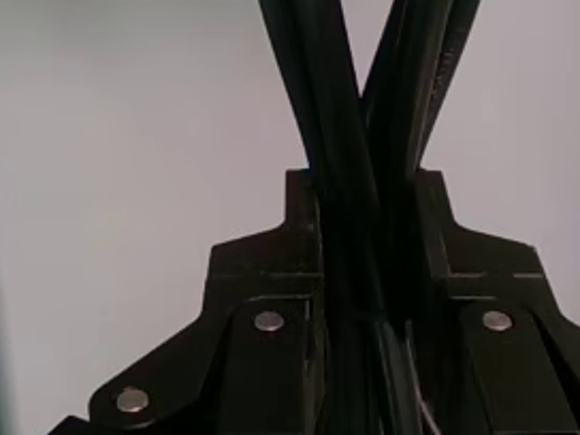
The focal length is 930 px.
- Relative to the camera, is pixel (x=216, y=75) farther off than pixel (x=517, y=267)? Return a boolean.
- True
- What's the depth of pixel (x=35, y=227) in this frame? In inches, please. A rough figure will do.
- 13 in
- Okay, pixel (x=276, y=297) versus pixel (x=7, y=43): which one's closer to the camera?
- Pixel (x=276, y=297)
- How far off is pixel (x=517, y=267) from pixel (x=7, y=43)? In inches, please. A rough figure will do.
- 10 in
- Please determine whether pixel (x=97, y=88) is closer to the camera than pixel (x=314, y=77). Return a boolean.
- False
